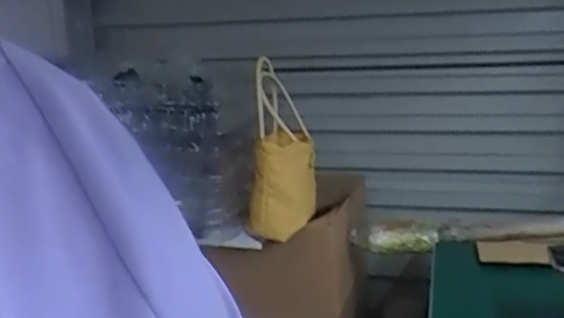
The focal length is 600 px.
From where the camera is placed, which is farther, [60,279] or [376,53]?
[376,53]

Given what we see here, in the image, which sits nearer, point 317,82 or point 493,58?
point 493,58

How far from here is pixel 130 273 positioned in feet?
0.628

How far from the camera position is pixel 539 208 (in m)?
1.110

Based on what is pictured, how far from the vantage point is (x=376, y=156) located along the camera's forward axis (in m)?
1.187

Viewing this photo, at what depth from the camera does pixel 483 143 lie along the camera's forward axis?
1103 millimetres

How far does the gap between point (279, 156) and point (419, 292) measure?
42.6cm

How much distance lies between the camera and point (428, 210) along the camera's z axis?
1157 millimetres

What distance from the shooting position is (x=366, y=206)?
122.1cm

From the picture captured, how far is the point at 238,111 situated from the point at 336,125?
25.9cm

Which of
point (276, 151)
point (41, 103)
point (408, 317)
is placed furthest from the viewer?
point (408, 317)

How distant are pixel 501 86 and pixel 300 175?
1.487ft

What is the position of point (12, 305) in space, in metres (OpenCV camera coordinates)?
(-0.075, 0.041, 0.166)

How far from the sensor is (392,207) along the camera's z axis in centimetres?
119.5

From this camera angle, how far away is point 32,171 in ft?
0.613

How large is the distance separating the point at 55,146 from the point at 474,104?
99.0 centimetres

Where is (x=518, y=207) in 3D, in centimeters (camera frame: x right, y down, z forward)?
(44.6, 9.1, 112.6)

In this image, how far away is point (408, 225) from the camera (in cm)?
93.6

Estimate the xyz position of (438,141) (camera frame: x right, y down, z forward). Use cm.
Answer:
(29.6, -3.2, 112.7)

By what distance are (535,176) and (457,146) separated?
14.8 cm

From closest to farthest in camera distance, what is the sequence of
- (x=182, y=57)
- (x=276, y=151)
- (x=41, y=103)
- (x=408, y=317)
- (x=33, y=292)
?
(x=33, y=292)
(x=41, y=103)
(x=276, y=151)
(x=408, y=317)
(x=182, y=57)

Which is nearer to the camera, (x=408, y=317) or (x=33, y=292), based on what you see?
(x=33, y=292)

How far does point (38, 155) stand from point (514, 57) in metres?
1.049
